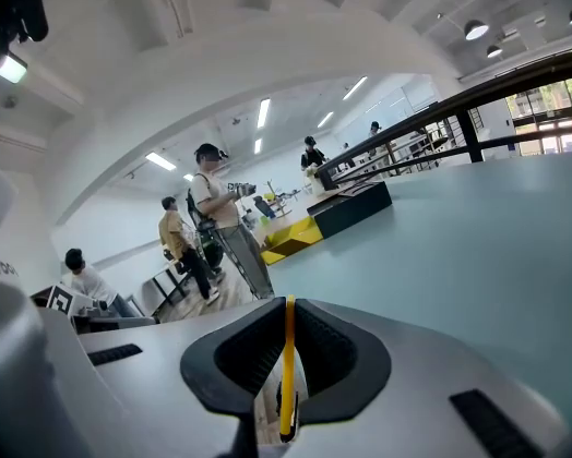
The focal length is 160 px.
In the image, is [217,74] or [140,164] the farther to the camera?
[140,164]

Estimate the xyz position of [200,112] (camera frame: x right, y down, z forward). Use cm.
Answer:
(-92.5, -122.1, 139.8)

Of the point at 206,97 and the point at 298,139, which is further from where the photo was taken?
the point at 298,139

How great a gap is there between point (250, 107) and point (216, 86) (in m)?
2.685

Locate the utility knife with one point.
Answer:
(286, 362)

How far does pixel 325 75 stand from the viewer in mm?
1671

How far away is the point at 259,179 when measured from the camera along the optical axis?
5.284 metres

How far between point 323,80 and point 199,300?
13.006 ft

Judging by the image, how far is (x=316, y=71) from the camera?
5.128 ft

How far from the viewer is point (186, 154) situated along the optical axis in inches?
153.92

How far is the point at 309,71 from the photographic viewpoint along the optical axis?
154.2 centimetres

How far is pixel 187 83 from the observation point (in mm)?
1217

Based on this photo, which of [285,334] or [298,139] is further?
[298,139]

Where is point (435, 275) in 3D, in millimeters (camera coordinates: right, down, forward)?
(200, 66, 173)

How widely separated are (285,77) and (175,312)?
12.899ft

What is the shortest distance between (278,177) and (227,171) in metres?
1.722

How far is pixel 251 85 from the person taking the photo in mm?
1423

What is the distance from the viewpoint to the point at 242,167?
16.854 feet
